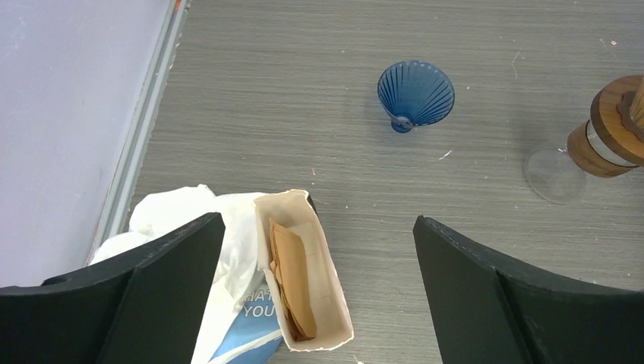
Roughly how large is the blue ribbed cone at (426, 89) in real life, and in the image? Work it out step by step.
Actual size ≈ 9.1 cm
Endpoints: (382, 104), (450, 81)
Size in pixels = sqrt((450 - 382)^2 + (104 - 81)^2) = 72 px
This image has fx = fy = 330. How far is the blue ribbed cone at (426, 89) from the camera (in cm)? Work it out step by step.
Distance from the camera = focal length * actual size / size in pixels = 330 * 9.1 / 72 = 41.7 cm
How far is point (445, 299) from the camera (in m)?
0.113
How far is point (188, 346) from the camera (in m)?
0.113
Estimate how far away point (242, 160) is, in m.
0.460
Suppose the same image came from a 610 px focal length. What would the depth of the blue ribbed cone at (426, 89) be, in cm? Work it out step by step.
Distance from the camera = focal length * actual size / size in pixels = 610 * 9.1 / 72 = 77.1 cm
